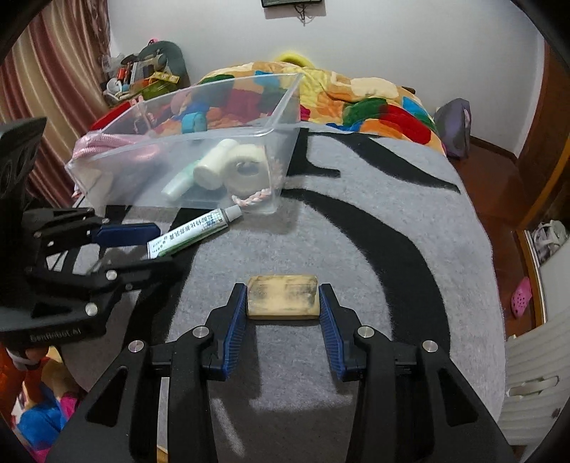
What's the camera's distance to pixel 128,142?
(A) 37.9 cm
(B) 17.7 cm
B
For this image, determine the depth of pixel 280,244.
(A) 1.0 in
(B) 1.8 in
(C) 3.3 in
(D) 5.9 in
D
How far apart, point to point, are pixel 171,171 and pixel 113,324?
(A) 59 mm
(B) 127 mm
B
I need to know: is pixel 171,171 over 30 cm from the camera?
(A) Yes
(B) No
B
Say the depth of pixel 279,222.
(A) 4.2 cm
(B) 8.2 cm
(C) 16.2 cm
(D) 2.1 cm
C
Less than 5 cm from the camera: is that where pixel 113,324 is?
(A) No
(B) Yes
A
